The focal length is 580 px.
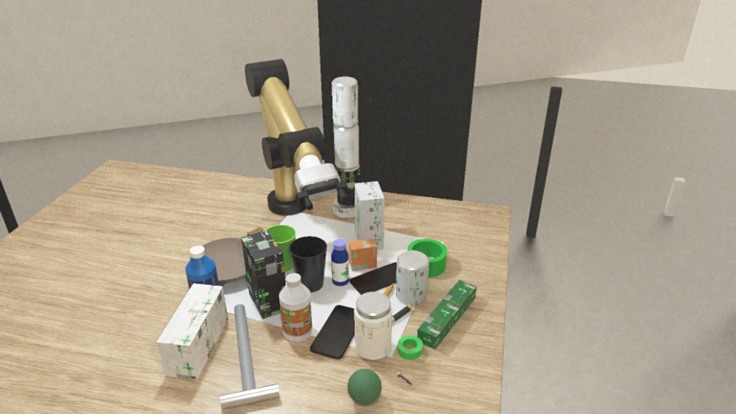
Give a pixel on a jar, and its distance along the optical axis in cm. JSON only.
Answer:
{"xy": [373, 325], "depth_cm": 116.5}

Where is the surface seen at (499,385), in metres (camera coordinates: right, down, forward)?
(0.264, 0.357, 1.165)

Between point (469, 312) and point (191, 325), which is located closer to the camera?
point (191, 325)

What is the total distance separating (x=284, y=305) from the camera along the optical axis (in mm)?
1223

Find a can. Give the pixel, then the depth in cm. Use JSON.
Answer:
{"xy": [345, 102], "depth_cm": 150.7}

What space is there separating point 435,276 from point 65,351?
855mm

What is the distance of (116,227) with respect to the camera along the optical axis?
5.413ft

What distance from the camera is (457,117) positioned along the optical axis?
2.92 metres

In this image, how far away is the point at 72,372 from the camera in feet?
3.92

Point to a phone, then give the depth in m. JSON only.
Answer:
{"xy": [374, 279], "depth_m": 1.436}

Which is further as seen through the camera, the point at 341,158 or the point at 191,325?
the point at 341,158

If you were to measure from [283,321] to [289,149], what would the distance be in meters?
0.46

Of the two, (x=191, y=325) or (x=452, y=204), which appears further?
(x=452, y=204)

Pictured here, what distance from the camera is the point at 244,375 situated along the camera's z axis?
1.16m

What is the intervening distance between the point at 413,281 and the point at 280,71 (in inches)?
27.74

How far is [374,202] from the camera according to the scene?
1475 mm

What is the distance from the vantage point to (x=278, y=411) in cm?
111.4

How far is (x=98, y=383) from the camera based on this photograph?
117.2cm

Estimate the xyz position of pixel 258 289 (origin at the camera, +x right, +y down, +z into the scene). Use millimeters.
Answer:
(-241, 182, 1282)

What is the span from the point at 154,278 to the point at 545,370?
1641 mm
